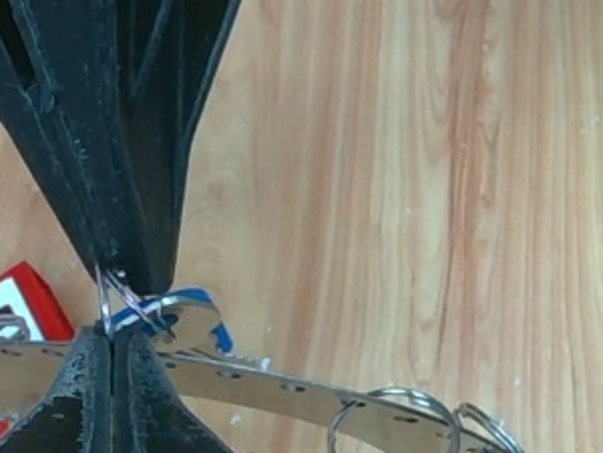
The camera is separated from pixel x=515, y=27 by 42.8 centimeters.
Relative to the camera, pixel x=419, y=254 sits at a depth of 38.5 centimeters.
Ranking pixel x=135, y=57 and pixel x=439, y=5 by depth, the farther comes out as pixel x=439, y=5.
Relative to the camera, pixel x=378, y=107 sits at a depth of 41.7 centimeters.
